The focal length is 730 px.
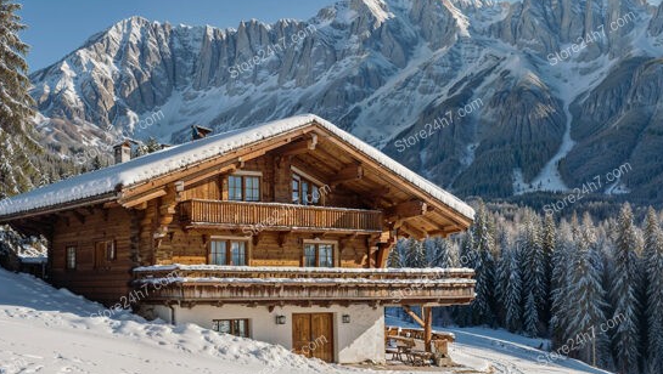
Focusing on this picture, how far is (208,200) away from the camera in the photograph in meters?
22.0

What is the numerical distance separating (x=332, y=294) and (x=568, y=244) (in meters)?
55.9

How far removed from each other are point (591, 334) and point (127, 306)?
2068 inches

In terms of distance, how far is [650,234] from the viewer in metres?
72.0

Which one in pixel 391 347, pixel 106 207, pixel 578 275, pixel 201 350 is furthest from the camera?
pixel 578 275

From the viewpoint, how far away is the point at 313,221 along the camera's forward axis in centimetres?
2417

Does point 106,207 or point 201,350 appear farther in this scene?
point 106,207

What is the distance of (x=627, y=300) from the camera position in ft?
223

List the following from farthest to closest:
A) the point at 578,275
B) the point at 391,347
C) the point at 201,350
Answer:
the point at 578,275
the point at 391,347
the point at 201,350

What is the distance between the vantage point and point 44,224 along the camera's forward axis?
27.3 m

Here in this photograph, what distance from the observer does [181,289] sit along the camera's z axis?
19.8m

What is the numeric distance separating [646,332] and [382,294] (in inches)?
2180

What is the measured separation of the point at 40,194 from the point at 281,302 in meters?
9.17

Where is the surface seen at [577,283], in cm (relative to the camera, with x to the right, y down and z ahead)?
(2233, 879, 6545)

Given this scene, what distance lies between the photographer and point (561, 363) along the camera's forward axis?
181 ft

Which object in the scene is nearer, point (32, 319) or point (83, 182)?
point (32, 319)

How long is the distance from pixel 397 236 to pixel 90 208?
11317 mm

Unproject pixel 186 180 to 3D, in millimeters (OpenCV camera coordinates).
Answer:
(-4264, -200, 21511)

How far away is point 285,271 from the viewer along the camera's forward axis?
21.8 metres

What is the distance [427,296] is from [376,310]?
1.80 m

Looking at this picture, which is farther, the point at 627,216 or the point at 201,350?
the point at 627,216

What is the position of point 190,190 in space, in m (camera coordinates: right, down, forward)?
(-4.44, 0.09, 22.98)

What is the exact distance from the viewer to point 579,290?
216 feet
